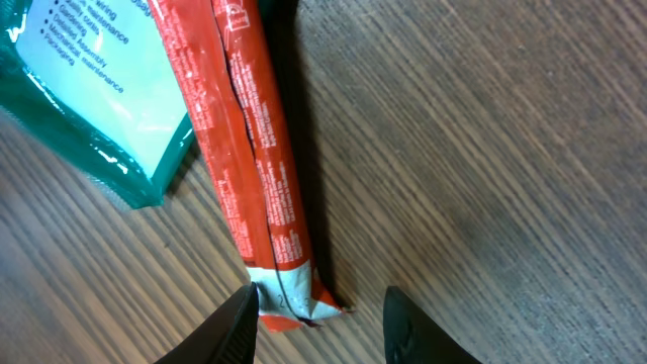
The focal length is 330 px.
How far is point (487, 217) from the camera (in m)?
0.087
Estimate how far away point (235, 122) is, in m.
0.086
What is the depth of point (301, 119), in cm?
9.6
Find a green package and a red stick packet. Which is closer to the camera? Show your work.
Green package: at (91, 95), depth ≈ 10.5 cm
Red stick packet: at (209, 28), depth ≈ 8.1 cm
Compare the depths: 8.1 < 10.5
Closer: red stick packet
